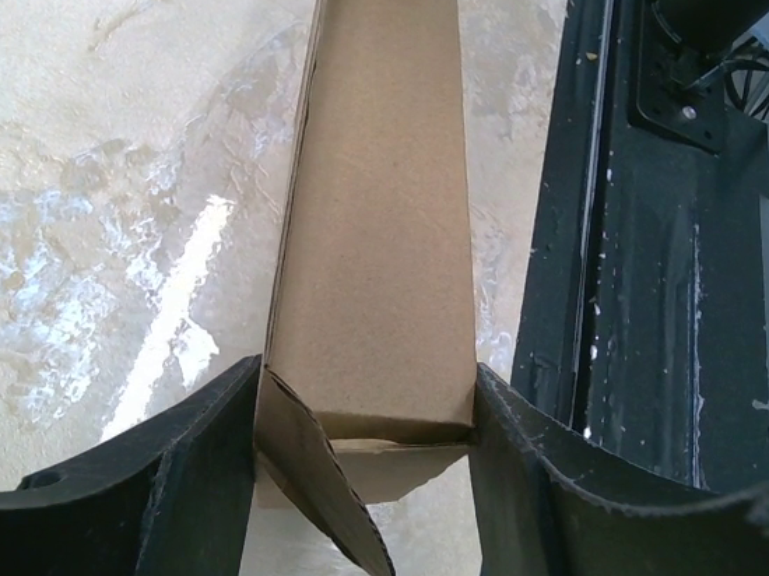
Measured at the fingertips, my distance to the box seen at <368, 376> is 0.028m.
